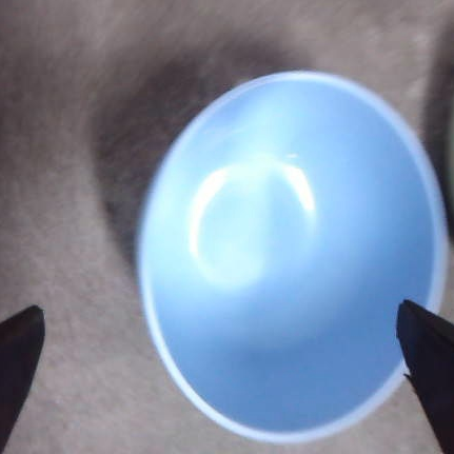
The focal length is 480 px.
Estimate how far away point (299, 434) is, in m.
0.185
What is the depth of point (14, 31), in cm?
18.8
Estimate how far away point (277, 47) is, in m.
0.239
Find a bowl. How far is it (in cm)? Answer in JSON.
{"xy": [290, 254], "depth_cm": 23.6}
